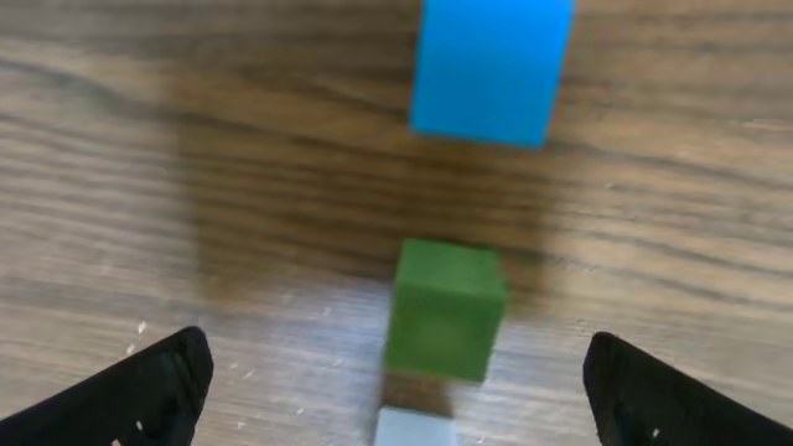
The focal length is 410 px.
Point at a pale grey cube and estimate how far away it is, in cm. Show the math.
Pixel: (415, 426)
Edge pixels: (377, 426), (456, 426)
Apparent size = 456 − 377 = 79 px
True size ≈ 2.6 cm
Distance from the camera = focal length × true size ÷ apparent size = 410 × 2.6 ÷ 79 = 13.5 cm
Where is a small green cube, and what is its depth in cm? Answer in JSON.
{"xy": [442, 309], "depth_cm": 9.1}
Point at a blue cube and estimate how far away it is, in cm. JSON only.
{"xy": [492, 62], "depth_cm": 7.3}
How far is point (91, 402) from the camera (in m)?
0.066
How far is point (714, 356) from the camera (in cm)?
11.9
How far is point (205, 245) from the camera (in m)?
0.122
